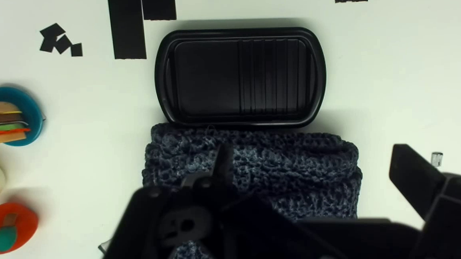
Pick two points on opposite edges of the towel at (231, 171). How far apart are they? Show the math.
Physical size ≈ 32.4 cm
Edge pixels: (145, 167), (360, 179)
Size in the image = √((360 − 145)² + (179 − 167)²) = 215 px
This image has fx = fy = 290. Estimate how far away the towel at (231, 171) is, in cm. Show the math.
Depth = focal length × physical size ÷ size in the image = 290 × 32.4 ÷ 215 = 43.7 cm
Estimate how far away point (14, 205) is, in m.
0.512
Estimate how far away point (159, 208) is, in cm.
9.9
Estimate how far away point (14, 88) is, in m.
0.484
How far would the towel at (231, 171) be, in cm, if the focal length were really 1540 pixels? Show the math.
Depth = focal length × physical size ÷ size in the image = 1540 × 32.4 ÷ 215 = 232.1 cm
